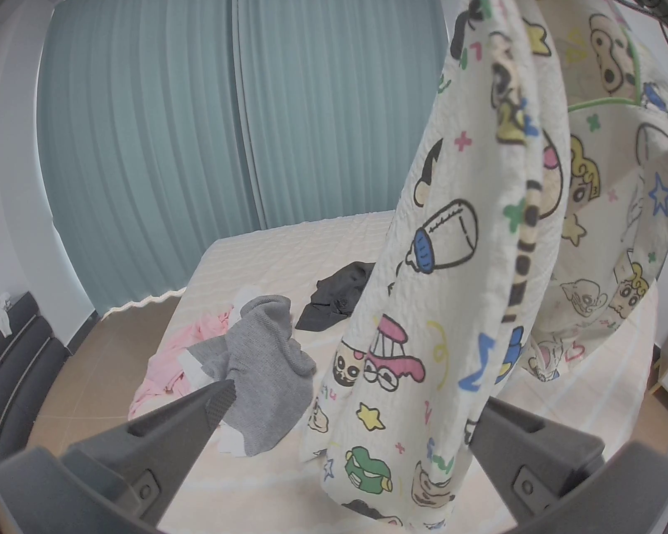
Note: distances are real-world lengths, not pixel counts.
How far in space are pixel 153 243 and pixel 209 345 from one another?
147.5cm

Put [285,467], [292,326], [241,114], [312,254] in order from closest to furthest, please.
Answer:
[285,467] < [292,326] < [312,254] < [241,114]

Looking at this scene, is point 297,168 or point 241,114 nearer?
point 241,114

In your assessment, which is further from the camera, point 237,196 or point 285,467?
point 237,196

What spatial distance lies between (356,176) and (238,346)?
1.528m

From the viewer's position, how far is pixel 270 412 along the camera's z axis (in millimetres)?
239

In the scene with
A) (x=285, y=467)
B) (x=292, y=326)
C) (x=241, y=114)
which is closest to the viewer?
(x=285, y=467)

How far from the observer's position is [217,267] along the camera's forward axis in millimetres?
801

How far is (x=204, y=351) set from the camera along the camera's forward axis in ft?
1.024

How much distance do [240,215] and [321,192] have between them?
1.946ft

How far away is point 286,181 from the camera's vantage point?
1.407m

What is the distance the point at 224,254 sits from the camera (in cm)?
92.5

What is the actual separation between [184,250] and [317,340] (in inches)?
57.08

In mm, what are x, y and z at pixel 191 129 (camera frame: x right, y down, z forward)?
(-887, -868, 1061)

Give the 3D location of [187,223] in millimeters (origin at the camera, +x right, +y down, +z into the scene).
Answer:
(-1019, -308, 1307)

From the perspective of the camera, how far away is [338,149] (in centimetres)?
142.2

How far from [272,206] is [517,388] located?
1.531 meters

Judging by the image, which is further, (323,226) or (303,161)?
(303,161)

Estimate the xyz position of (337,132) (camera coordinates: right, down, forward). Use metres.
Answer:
(0.022, -0.941, 1.365)

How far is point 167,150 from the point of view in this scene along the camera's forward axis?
41.84 inches

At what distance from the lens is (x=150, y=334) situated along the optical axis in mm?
1071

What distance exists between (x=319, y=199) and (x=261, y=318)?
1.349 metres

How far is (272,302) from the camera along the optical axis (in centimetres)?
38.0
